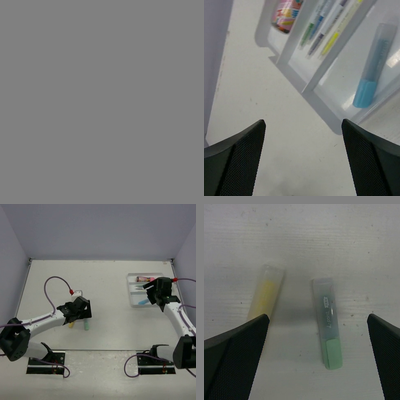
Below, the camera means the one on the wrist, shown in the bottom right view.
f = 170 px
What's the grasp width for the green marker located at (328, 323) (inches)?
1.0 inches
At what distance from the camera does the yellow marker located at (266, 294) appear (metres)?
0.181 metres
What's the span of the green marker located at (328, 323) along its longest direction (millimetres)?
114 millimetres
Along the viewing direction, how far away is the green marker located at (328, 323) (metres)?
0.200 metres
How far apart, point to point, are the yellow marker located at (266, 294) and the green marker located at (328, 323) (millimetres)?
79 millimetres
